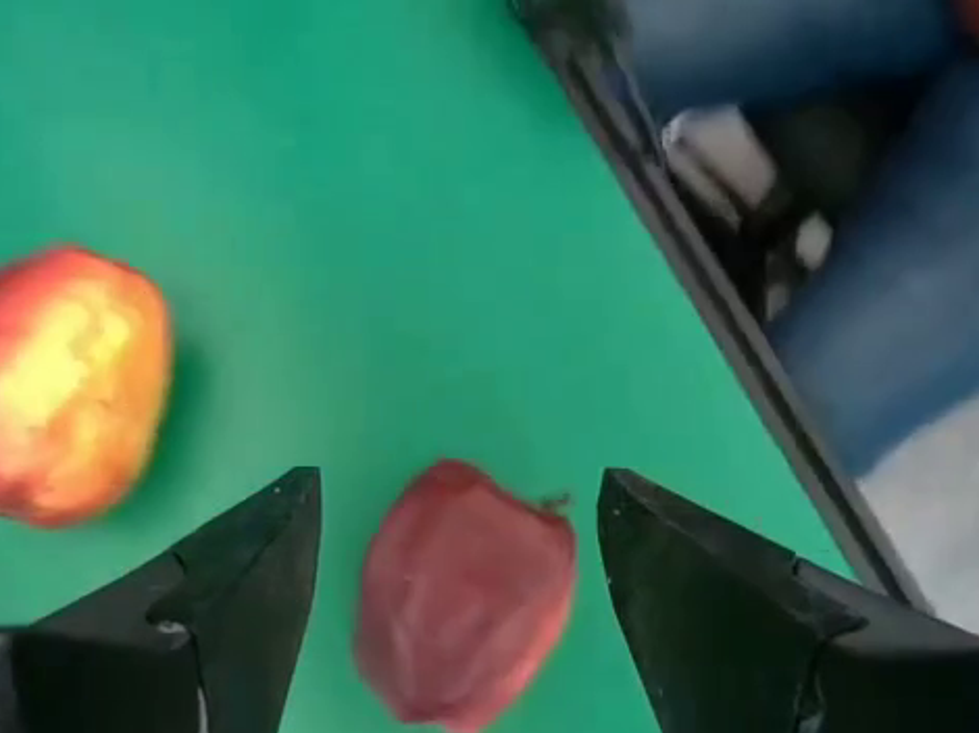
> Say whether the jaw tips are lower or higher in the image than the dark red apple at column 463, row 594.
Higher.
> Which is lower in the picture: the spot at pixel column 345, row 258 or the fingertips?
The fingertips.
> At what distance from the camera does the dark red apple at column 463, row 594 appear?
189 millimeters.
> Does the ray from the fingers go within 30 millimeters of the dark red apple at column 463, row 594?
No.
